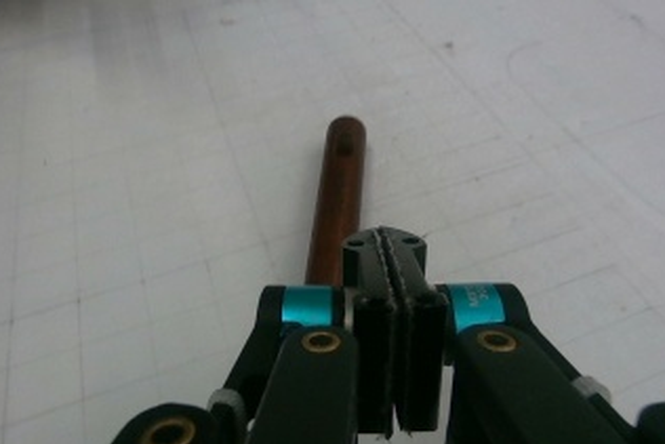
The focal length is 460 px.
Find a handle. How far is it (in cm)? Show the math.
Position in the image: (333, 198)
Edge pixels: (319, 198), (360, 204)
Apparent size = sqrt((360 - 319)^2 + (204 - 198)^2) = 41 px
Physical size: about 1.6 cm
Distance = focal length * physical size / apparent size = 460 * 1.6 / 41 = 18.0 cm
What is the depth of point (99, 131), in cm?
22.6
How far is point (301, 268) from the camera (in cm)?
17.3
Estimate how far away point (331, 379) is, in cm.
6.1
